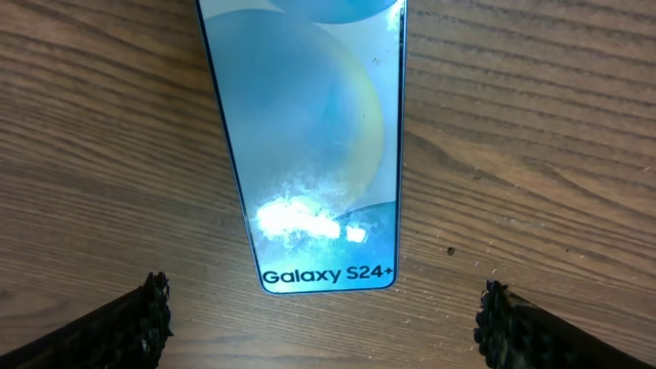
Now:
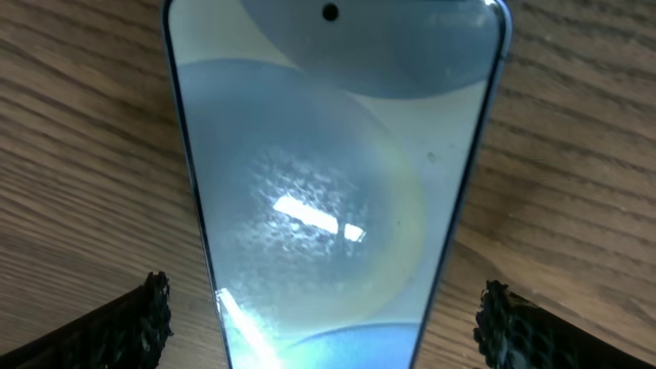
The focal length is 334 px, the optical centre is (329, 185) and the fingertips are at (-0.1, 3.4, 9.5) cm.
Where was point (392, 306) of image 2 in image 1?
[372, 190]
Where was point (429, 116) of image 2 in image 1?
[369, 31]
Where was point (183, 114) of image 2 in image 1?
[212, 62]
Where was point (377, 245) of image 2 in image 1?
[353, 137]
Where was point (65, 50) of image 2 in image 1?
[126, 25]
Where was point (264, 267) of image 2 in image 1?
[276, 168]
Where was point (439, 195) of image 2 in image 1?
[386, 88]
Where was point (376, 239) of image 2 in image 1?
[351, 132]
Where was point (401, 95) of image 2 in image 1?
[349, 19]
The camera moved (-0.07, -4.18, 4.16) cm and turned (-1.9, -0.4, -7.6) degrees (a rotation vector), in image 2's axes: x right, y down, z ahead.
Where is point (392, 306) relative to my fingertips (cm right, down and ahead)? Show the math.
Same point in image 1: (372, 190)
Lens distortion: small
Corrected for the turn = (372, 190) rotated by (1.9, 0.4, 7.6) degrees = (374, 185)
Disparity in y = 185 − 306 = -121 px
Pixels from centre = 185 − 185 = 0 px
Depth = (focal length × move down − pixels from centre × move ahead) ÷ disparity = (334 × (-4.18) − 0 × 4.16) ÷ (-121) = (-1396.12 − 0) ÷ (-121) = -1396.12 ÷ (-121) = 11.5 cm
Right of the camera = (x − centre x) × depth ÷ focal length = (392 − 329) × 11.5 ÷ 334 = 2.2 cm
Down from the camera = (y − centre y) × depth ÷ focal length = (306 − 185) × 11.5 ÷ 334 = 4.2 cm
Offset = (right, down, depth) − fingertips = (2.2, 4.2, 11.5) − (-0.1, 3.4, 9.5) = (2.3, 0.8, 2.0) cm
Would the fingertips close on that exact spot? maybe
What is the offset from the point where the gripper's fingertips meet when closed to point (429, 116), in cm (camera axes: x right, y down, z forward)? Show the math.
Same point in image 1: (369, 31)
Lens distortion: small
Corrected for the turn = (369, 31) rotated by (1.9, 0.4, 7.6) degrees = (393, 24)
Disparity in y = 24 − 116 = -92 px
Pixels from centre = 24 − 185 = -161 px
Depth = (focal length × move down − pixels from centre × move ahead) ÷ disparity = (334 × (-4.18) − (-161) × 4.16) ÷ (-92) = (-1396.12 − (-669.76)) ÷ (-92) = -726.36 ÷ (-92) = 7.9 cm
Right of the camera = (x − centre x) × depth ÷ focal length = (429 − 329) × 7.9 ÷ 334 = 2.4 cm
Down from the camera = (y − centre y) × depth ÷ focal length = (116 − 185) × 7.9 ÷ 334 = -1.6 cm
Offset = (right, down, depth) − fingertips = (2.4, -1.6, 7.9) − (-0.1, 3.4, 9.5) = (2.5, -5.0, -1.6) cm
Would the fingertips close on that exact spot? no
